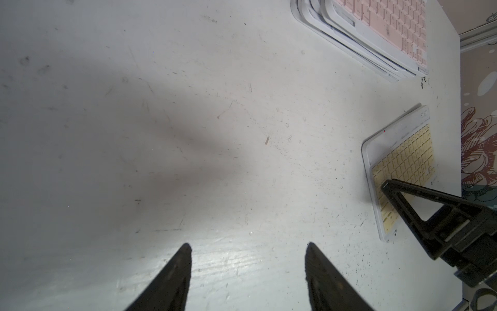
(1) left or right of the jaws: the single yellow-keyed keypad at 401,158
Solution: Right
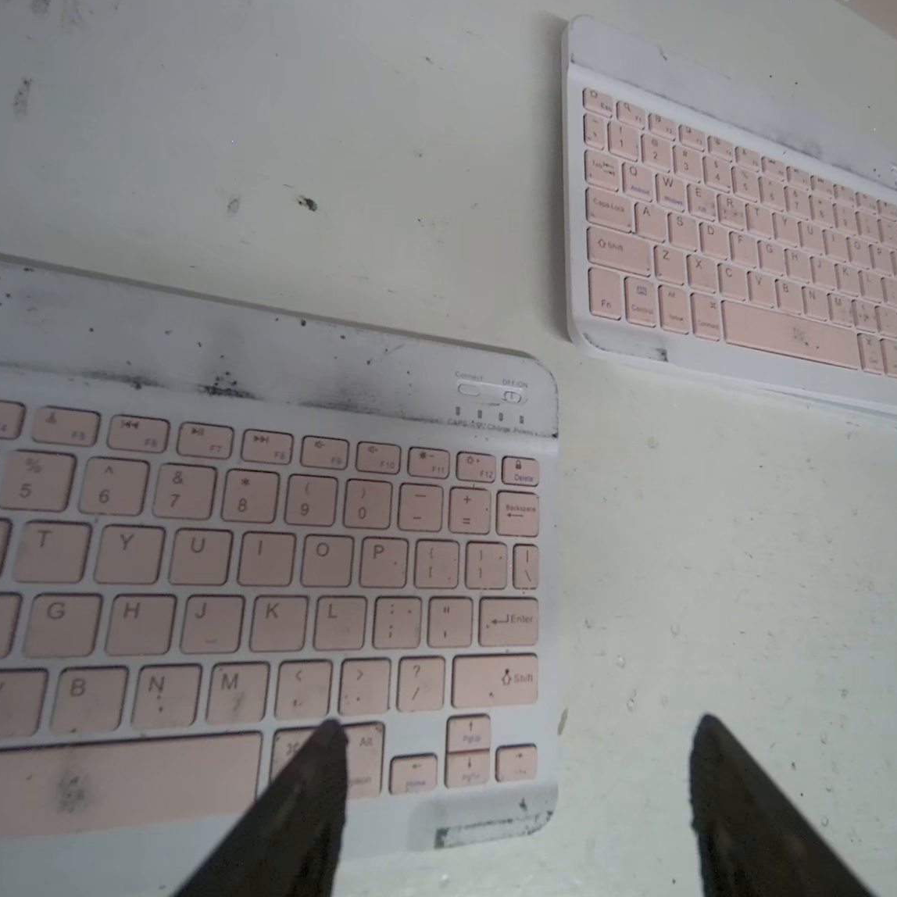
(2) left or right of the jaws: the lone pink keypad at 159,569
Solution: Left
